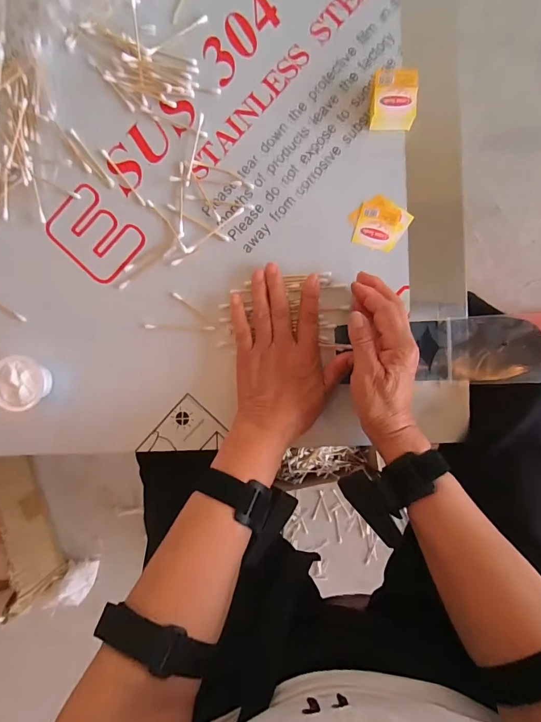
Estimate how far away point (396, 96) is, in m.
0.36
